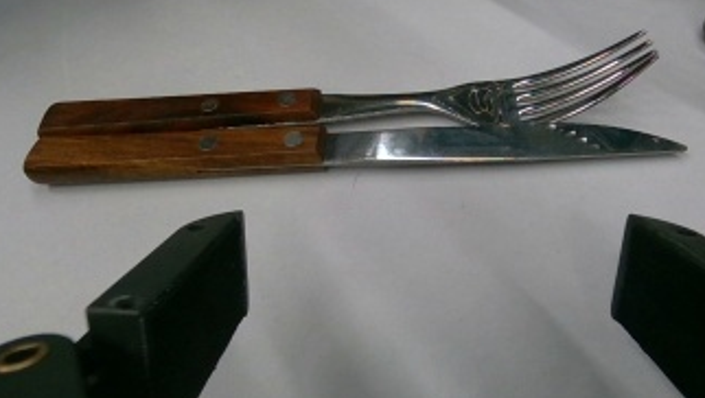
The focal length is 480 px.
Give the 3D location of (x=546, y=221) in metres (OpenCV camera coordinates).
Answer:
(0.053, 0.006, 0.127)

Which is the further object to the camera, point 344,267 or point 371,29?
point 371,29

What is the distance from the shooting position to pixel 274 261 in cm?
13.3

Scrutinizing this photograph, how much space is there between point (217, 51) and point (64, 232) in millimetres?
89

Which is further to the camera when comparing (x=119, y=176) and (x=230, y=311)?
(x=119, y=176)

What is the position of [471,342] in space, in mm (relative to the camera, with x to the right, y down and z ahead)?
(29, 34, 111)

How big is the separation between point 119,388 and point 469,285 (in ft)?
0.270

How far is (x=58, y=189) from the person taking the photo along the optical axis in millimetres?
163

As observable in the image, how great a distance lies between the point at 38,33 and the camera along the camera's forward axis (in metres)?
0.223

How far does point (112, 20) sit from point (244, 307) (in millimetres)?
183

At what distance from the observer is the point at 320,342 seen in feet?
0.386

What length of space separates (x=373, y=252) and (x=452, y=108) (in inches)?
2.19

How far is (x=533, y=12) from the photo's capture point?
180 mm

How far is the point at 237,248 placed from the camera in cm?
9.2

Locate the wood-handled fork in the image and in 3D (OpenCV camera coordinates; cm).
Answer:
(357, 108), at (0.2, -3.0, 15.5)

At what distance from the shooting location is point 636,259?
82 mm

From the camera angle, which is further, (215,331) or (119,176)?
(119,176)

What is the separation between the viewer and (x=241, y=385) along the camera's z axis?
11.4cm
